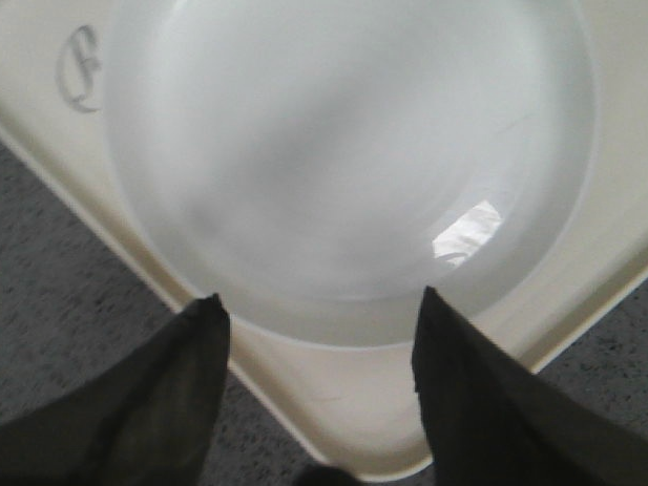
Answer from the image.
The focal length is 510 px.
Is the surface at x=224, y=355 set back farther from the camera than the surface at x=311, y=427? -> no
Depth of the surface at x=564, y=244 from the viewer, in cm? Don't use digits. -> twenty-one centimetres
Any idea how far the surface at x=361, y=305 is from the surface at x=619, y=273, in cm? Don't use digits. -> ten centimetres
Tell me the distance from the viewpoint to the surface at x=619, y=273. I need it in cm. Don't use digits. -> twenty centimetres
